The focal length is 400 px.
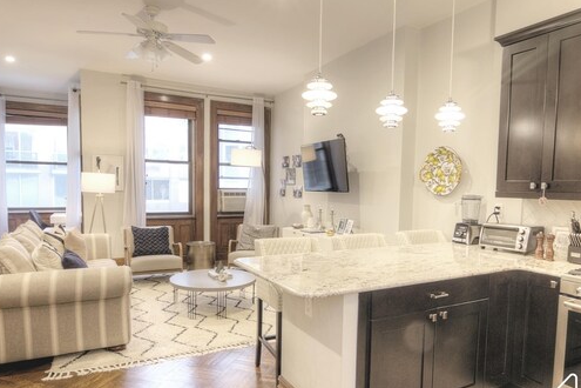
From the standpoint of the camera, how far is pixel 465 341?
2.43 metres

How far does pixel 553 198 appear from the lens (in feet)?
9.46

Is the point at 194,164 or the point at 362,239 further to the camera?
the point at 194,164

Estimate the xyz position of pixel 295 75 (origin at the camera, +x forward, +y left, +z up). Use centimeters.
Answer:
(648, -8, 190)

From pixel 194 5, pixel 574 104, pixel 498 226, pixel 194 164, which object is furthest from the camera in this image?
pixel 194 164

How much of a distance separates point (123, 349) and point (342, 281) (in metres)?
2.39

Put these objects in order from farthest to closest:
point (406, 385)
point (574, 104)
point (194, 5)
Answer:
point (194, 5), point (574, 104), point (406, 385)

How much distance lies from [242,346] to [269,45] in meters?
3.60

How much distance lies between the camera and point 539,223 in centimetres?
318

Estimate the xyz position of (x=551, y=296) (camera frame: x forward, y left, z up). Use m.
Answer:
(2.44, -1.65, -0.65)

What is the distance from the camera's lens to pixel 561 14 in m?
2.88

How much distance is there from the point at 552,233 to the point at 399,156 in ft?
5.79

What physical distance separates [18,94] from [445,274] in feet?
28.2

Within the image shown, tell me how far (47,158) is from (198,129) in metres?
3.34

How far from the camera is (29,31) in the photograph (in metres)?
4.82

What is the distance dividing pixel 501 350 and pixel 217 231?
5810mm

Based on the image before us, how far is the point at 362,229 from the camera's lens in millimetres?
5051

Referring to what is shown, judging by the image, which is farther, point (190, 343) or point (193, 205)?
point (193, 205)

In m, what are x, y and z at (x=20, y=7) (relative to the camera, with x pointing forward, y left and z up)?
(4.16, 2.73, 1.88)

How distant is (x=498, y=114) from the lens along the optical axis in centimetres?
355

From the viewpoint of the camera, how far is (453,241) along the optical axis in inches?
143

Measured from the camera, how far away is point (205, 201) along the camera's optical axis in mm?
7510

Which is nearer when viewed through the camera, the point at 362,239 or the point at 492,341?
the point at 492,341
